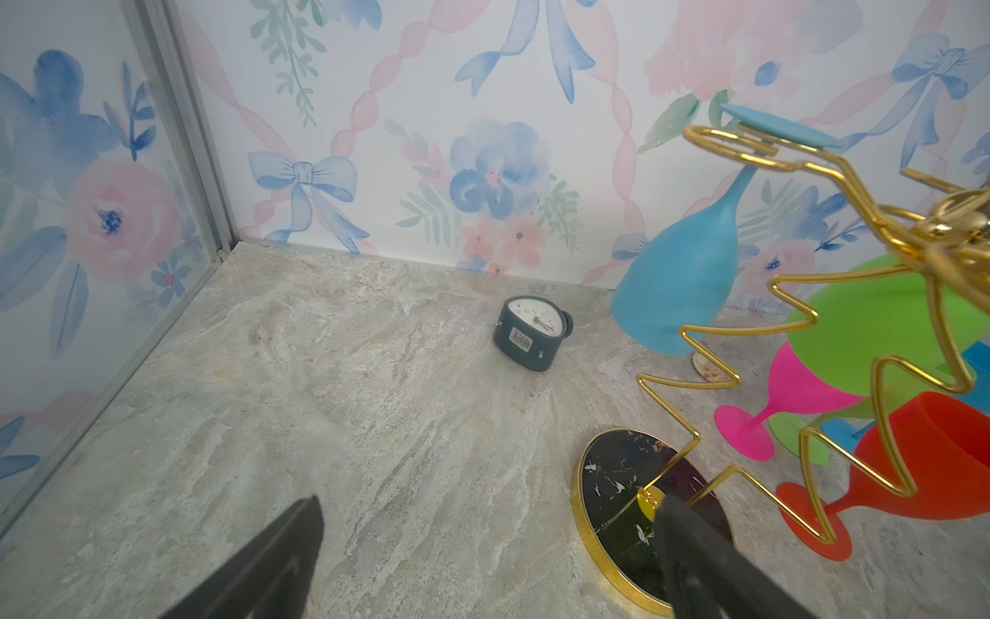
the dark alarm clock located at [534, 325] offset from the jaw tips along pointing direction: 0.322 m
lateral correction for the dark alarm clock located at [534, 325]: right
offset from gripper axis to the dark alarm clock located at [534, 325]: right: 0.064 m, then down: 0.115 m
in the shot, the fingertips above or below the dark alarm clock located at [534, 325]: below
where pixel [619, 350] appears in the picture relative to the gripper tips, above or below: above
